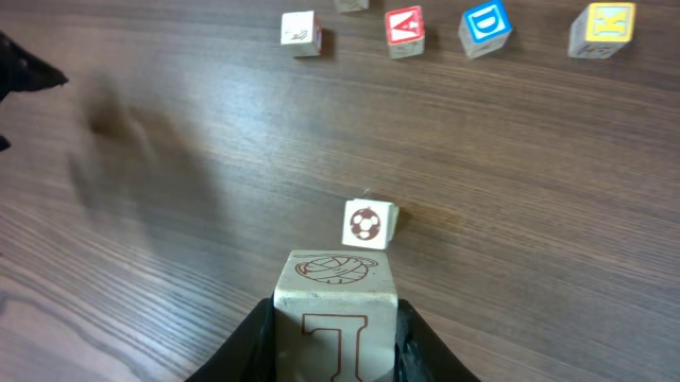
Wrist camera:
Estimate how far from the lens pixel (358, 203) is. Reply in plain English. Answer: Approximately 234 millimetres.
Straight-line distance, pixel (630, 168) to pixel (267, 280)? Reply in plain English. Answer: 333 millimetres
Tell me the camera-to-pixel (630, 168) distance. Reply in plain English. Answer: It's 278 millimetres away.
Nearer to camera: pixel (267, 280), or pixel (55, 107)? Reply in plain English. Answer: Pixel (267, 280) is nearer.
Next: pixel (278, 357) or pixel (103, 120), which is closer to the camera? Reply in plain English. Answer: pixel (278, 357)
